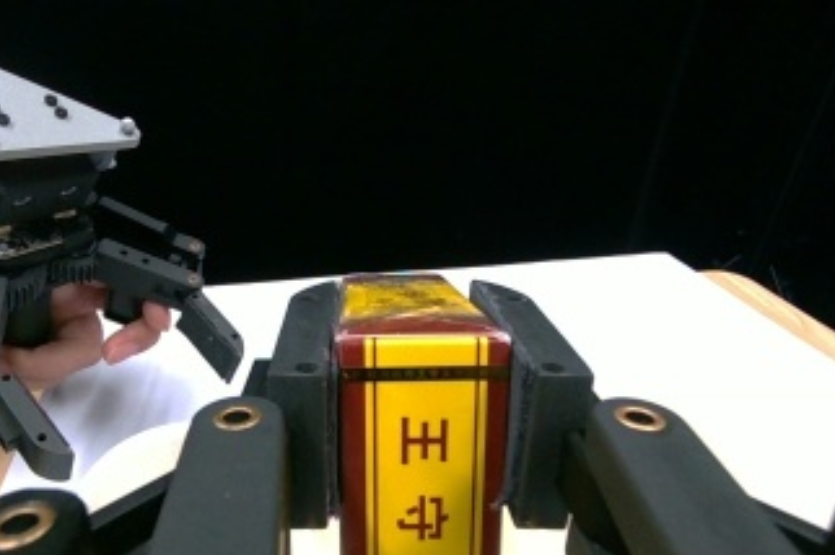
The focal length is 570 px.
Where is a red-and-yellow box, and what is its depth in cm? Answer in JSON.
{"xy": [421, 346], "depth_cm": 8.1}
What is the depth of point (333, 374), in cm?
8.3
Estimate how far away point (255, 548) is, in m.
0.052
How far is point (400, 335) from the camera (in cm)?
8.2
